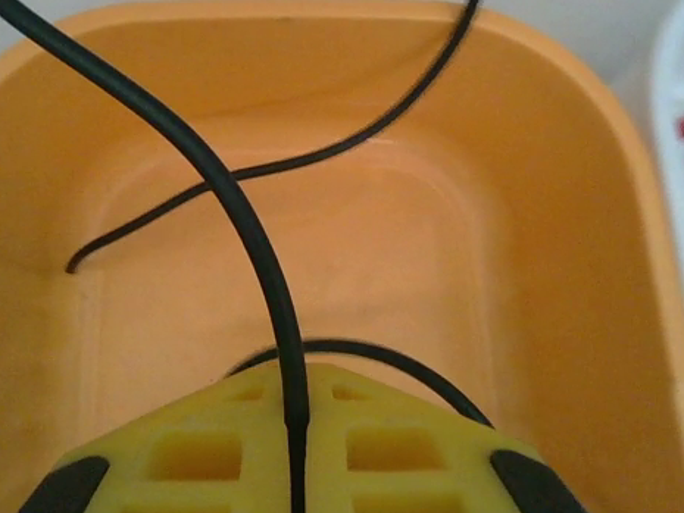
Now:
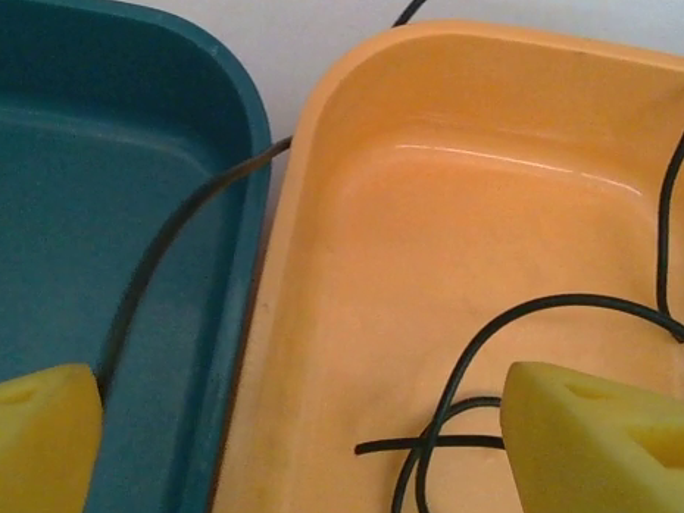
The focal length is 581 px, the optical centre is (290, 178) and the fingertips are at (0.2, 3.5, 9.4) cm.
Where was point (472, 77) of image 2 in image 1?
[174, 65]
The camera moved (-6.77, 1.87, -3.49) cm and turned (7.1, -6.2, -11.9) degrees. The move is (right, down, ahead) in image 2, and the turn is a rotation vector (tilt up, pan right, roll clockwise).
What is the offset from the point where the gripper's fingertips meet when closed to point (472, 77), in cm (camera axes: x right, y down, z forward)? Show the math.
In image 1: (174, 65)
Lens distortion: small
With the camera's turn undone = (174, 65) rotated by (-7.1, 6.2, 11.9) degrees = (257, 125)
Disparity in x = 257 − 472 = -215 px
Pixels from centre = 257 − 290 = -33 px
Depth = (focal length × move right − pixels from centre × move ahead) / disparity = (581 × (-6.77) − (-33) × (-3.49)) / (-215) = (-3933.37 − 115.17) / (-215) = -4048.54 / (-215) = 18.8 cm
Right of the camera = (x − centre x) × depth / focal length = (472 − 290) × 18.8 / 581 = 5.9 cm
Down from the camera = (y − centre y) × depth / focal length = (77 − 178) × 18.8 / 581 = -3.3 cm
Offset = (right, down, depth) − fingertips = (5.9, -3.3, 18.8) − (0.2, 3.5, 9.4) = (5.7, -6.8, 9.4) cm
Between the fingers? no
